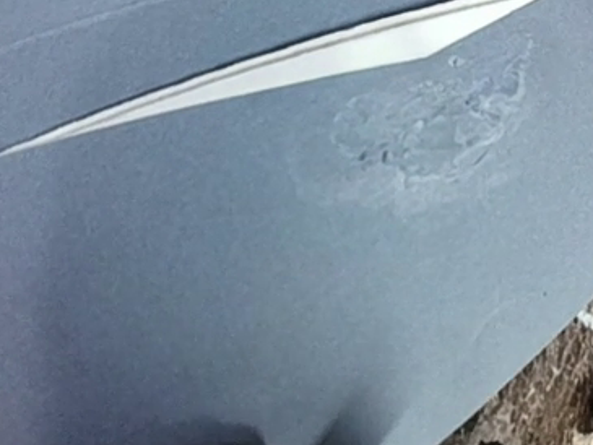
does the camera sit more than 20 cm from pixel x=307, y=362
Answer in JSON. -> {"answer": false}
Report the depth value at pixel x=177, y=171. (in centimeters) Answer in JSON. -> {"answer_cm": 9.5}
Work out how far pixel x=25, y=59 is from the camera's viewpoint. (in centimeters) Answer in JSON. -> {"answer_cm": 8.4}
Which one is deeper in the image, pixel x=517, y=289 or pixel x=179, y=252? Answer in JSON. -> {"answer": "pixel x=517, y=289"}
